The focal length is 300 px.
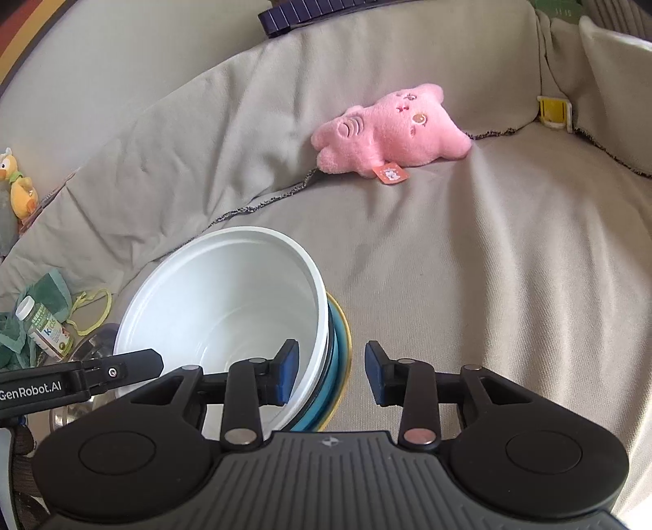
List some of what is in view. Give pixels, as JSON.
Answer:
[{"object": "yellow duck toy", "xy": [18, 184]}, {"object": "small bottle", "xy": [43, 328]}]

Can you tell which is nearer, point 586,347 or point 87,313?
point 586,347

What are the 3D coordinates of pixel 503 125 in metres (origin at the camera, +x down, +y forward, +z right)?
(-0.265, 0.434, 0.306)

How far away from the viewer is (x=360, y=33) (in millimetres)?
402

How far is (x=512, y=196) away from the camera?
0.309m

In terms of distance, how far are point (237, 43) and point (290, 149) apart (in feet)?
1.251

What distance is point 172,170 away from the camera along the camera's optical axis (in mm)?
507

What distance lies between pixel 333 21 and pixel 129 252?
656 mm

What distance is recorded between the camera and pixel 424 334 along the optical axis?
23.7 cm

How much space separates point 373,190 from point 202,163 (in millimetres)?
327

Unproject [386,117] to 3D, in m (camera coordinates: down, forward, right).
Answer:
(-0.232, 0.405, 0.083)

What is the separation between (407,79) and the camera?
44.5cm

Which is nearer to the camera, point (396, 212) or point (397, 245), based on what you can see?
point (397, 245)

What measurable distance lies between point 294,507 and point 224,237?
162mm

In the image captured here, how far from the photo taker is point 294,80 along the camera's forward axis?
444 mm

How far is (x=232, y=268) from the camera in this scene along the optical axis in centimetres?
17.8

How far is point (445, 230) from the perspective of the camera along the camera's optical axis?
1.010ft

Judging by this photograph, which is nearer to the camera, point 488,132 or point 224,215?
point 488,132
